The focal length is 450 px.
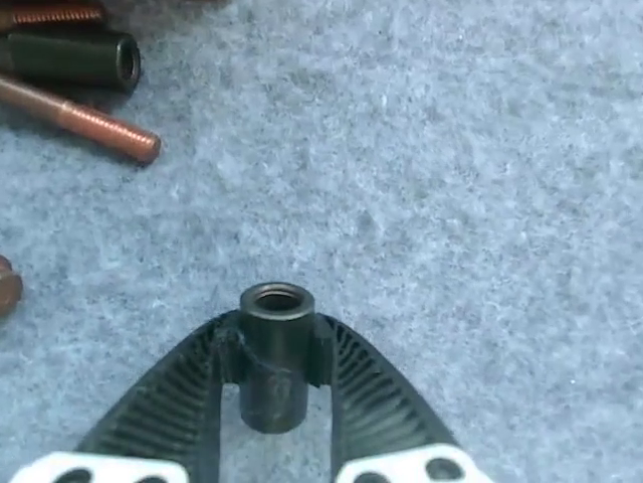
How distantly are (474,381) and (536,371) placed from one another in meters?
0.019

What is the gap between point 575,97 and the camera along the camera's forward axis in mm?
150

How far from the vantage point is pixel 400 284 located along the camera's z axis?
14.2 cm

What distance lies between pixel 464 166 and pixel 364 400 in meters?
0.088

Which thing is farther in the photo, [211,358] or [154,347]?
[154,347]

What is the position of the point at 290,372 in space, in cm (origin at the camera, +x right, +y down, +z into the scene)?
(-0.9, 3.1, 10.7)

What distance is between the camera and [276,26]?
155 millimetres

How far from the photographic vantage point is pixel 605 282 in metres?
0.142

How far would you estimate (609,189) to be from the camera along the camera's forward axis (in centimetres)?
14.6

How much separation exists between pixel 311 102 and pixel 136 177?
6.3cm

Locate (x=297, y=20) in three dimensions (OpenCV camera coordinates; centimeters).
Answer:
(-1.1, -7.5, 15.5)

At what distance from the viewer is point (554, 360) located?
0.454 feet

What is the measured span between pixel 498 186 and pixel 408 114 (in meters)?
0.038

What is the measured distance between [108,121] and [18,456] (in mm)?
106

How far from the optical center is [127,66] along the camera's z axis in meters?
0.144

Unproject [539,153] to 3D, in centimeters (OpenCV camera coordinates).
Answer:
(6.8, -2.8, 14.8)

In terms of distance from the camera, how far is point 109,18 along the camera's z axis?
15.5 cm

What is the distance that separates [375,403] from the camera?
91mm

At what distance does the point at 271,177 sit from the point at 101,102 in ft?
0.207

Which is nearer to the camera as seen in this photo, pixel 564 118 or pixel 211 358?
pixel 211 358

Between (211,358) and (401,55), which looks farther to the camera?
(401,55)
